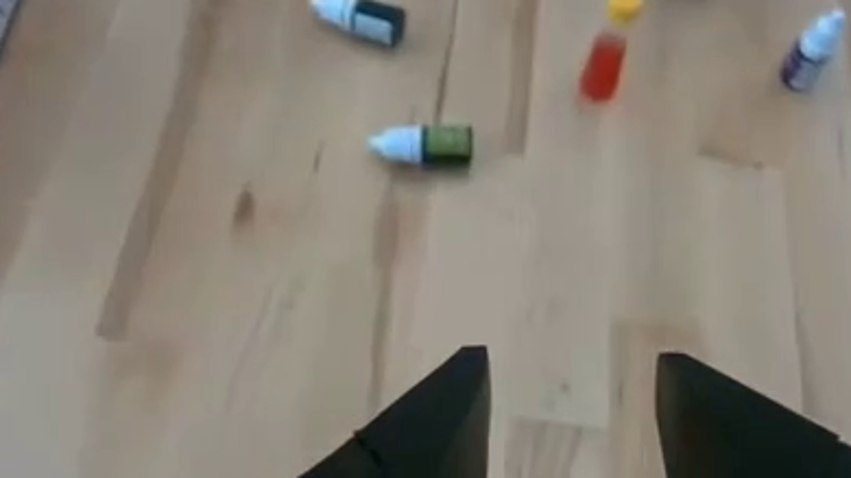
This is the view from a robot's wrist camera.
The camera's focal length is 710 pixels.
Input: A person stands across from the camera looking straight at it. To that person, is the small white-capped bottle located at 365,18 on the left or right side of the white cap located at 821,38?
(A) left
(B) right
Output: (B)
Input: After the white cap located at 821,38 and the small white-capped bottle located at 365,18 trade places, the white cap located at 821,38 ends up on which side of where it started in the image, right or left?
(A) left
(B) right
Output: (A)
